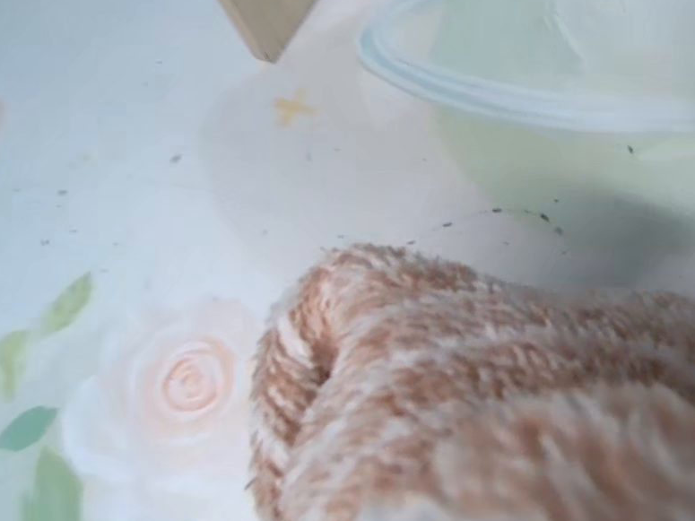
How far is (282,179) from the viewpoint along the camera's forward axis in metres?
0.304

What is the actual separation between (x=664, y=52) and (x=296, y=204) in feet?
0.612

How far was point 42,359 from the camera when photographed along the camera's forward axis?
1.014 feet

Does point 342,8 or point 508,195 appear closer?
point 508,195

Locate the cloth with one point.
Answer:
(542, 492)

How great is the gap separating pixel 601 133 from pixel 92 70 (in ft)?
0.943

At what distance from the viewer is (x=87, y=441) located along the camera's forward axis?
0.284m

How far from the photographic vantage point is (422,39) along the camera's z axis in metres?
0.310

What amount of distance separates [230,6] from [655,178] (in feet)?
0.703

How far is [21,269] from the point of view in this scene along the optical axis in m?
0.336

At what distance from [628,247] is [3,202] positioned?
1.041 feet

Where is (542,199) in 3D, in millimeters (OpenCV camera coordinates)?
(86, -25, 251)

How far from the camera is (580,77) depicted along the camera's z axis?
0.881 ft

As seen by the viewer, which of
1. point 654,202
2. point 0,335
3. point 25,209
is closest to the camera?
point 654,202

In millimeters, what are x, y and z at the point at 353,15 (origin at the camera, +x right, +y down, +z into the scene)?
(7, -124, 332)

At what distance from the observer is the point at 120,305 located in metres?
0.307

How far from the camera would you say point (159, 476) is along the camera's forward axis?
26.5cm

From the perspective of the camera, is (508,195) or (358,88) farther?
(358,88)
